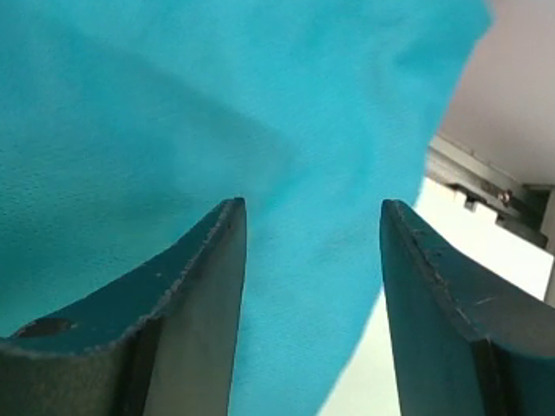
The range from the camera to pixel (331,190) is 8 inches.
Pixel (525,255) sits 15 inches from the camera.
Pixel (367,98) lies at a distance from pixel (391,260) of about 3 inches.
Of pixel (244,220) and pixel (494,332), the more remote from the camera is pixel (244,220).
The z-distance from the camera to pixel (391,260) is 5 inches.
